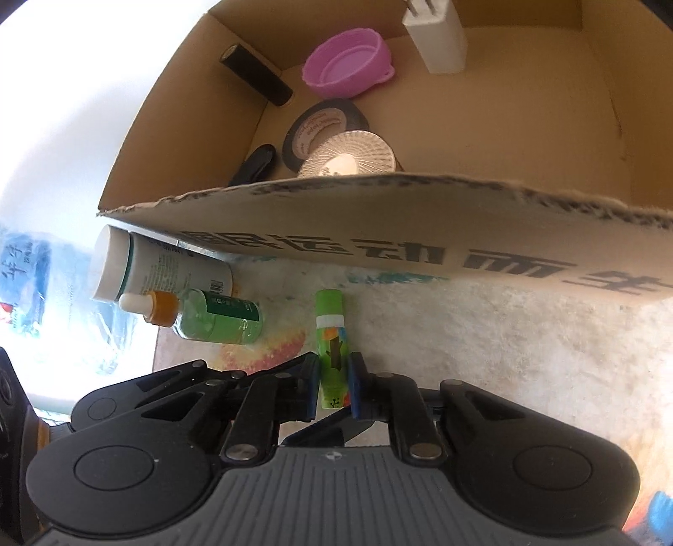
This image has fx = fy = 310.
[INFO] camera range to the black clip at [257, 164]: 8.9 inches
[INFO] the tape roll at [322, 123] distance to camera: 8.2 inches
[INFO] the green lip-balm stick at [332, 340] range from camera: 6.1 inches
[INFO] lens-to-ribbed white disc at [349, 158] distance: 5.5 inches
[INFO] the spot at [244, 427] observed depth: 2.5 inches
[INFO] camera-to-spot at [154, 97] distance: 6.9 inches
[INFO] the black clip at [257, 164] to the ribbed white disc at [349, 158] straight line: 4.5 inches
